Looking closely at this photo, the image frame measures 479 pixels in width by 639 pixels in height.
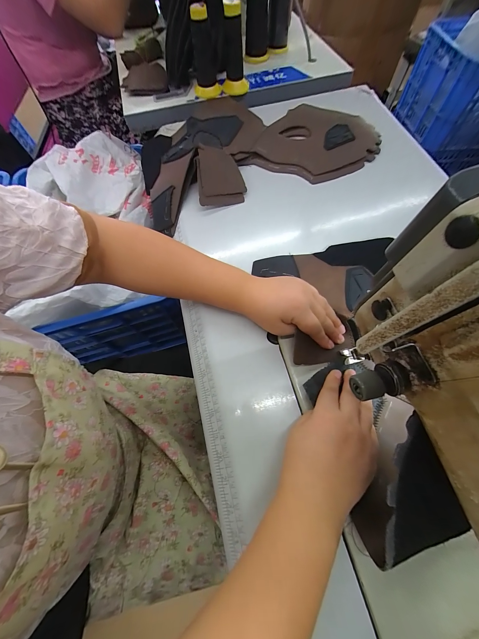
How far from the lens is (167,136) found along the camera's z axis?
1.547ft

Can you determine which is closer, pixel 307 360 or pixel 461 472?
pixel 461 472

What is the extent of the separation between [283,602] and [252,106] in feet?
2.457

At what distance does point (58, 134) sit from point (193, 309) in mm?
958

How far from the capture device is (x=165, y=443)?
0.366 metres

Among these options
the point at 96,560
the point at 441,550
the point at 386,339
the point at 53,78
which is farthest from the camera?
the point at 53,78

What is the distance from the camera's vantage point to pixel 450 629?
0.205m

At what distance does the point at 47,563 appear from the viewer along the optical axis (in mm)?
168

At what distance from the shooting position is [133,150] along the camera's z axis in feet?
2.163

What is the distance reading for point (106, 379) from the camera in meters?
0.414

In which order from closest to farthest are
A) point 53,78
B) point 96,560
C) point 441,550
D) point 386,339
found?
point 386,339, point 441,550, point 96,560, point 53,78

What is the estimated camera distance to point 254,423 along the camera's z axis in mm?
278

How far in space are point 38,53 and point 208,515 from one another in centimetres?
120.0

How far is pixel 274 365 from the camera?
0.998 ft

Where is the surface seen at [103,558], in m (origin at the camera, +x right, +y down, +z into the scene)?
(-0.187, 0.328, 0.316)

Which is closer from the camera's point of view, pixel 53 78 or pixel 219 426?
pixel 219 426

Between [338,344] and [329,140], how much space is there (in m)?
0.404

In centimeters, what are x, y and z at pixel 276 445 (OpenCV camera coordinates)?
(4.2, 14.5, 26.5)

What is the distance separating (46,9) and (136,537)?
118.4 cm

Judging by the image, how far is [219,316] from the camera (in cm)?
32.9

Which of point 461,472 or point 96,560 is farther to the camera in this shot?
point 96,560

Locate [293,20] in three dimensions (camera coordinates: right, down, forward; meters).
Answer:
(0.159, -0.881, 0.679)

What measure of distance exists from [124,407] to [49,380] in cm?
19.2
